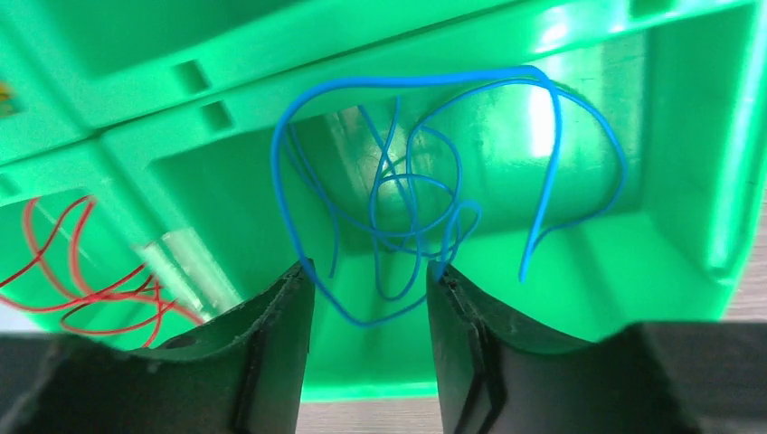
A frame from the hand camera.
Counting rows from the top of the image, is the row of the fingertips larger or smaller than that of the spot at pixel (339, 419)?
Smaller

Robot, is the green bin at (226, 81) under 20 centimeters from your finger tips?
Yes

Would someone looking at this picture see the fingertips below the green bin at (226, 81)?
Yes

